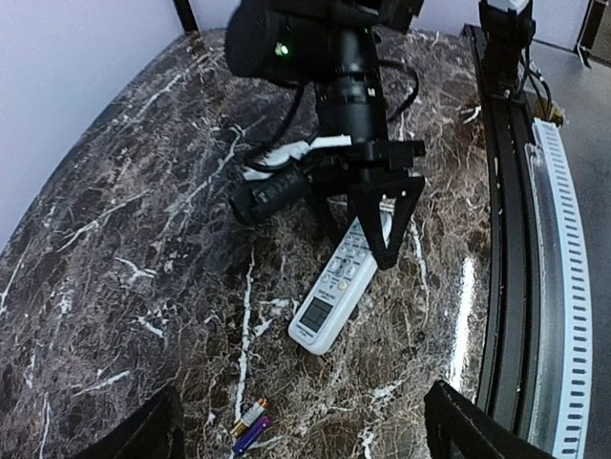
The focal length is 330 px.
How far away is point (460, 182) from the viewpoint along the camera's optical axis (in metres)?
0.345

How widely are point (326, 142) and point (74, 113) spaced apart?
594mm

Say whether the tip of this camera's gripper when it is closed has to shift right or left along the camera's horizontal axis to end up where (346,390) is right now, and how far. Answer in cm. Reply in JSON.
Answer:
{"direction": "right", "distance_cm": 3.8}

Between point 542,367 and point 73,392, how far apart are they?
0.477 m

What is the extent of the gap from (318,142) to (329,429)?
0.225 m

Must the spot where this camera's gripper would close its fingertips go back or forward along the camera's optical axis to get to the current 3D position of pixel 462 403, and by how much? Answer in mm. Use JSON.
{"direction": "back", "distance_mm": 20}

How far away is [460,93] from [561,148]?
17.7 cm

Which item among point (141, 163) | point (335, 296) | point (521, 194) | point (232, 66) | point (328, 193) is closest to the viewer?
point (232, 66)

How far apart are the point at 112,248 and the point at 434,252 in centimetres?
37.6

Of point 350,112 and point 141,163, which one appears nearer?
point 350,112

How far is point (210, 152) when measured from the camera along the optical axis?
431 mm

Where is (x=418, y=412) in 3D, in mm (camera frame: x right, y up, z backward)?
(100, -150, -229)

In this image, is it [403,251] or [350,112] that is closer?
[350,112]

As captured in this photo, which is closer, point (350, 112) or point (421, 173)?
point (350, 112)

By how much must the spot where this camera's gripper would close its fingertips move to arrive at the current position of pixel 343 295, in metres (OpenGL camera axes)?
(0.033, 0.004, -0.160)

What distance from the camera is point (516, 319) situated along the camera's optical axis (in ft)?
0.829

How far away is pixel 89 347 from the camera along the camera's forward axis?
0.300 meters

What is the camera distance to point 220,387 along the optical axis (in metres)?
0.265

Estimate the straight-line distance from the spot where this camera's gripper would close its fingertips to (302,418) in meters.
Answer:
0.182

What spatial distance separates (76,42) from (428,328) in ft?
2.505

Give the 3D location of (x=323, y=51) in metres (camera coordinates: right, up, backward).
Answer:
(0.018, 0.125, -0.204)

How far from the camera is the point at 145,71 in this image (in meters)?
0.634

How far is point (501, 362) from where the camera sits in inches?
9.27

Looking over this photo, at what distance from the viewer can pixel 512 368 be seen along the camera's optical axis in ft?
0.757

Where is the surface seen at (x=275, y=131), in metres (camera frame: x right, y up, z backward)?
(-0.030, 0.136, -0.433)

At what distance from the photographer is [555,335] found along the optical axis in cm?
23.3

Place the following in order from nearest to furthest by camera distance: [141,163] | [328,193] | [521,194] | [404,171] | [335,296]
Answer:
[404,171] → [335,296] → [328,193] → [521,194] → [141,163]
